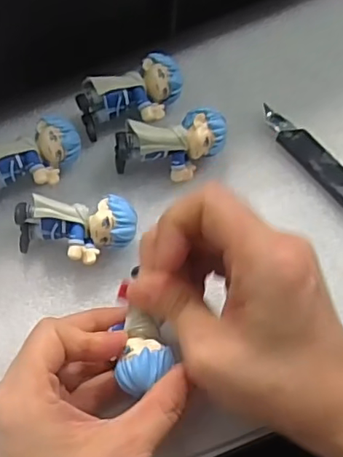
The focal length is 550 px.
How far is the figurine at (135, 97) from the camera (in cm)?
31.6
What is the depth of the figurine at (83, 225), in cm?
28.9
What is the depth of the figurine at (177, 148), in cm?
30.2
